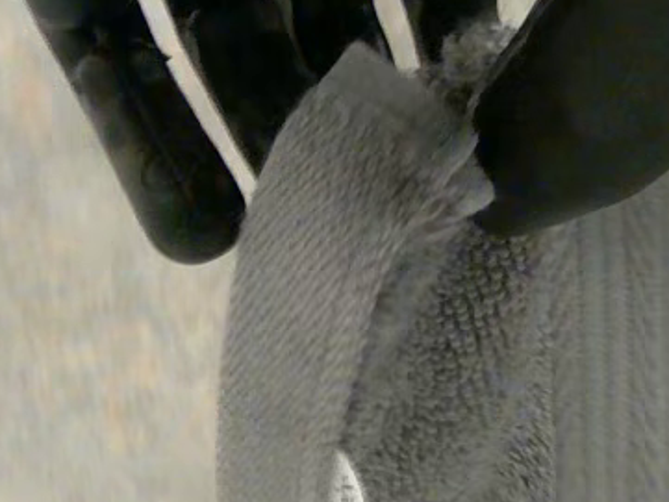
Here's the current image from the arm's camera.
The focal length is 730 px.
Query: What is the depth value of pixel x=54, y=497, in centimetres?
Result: 64.2 centimeters.
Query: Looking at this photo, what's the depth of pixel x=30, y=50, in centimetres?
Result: Roughly 62.1 centimeters.
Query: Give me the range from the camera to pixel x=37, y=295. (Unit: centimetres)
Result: Approximately 63.1 centimeters.
